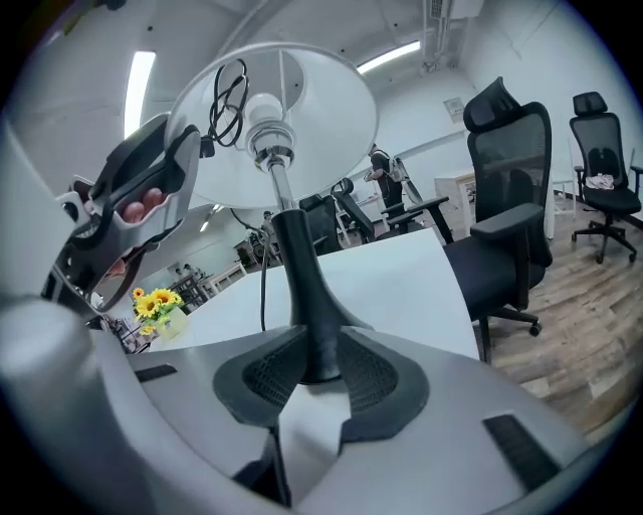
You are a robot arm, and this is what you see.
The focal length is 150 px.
Q1. Depth reading at point (430, 305)?
A1. Roughly 15.0 centimetres.

Q2. Give me the depth of point (244, 301).
A2. Roughly 44.6 centimetres.

Q3. Straight-line distance, point (244, 301) to point (407, 258)?
A3. Roughly 47.4 centimetres.

Q4. Tell me how far it is between point (369, 226) and point (386, 274).
A4. Roughly 94.7 centimetres.

Q5. Figure out whether point (369, 226) or point (203, 227) is nearer the camera.
A5. Point (369, 226).

Q6. how far away is point (201, 337) from point (203, 227)
A6. Roughly 577.7 centimetres.

Q7. Is it point (386, 274) or point (201, 337) that's farther from the camera?
A7. Point (201, 337).

Q8. Give the depth of point (407, 258) relative to the camera.
A8. Roughly 26.7 centimetres.

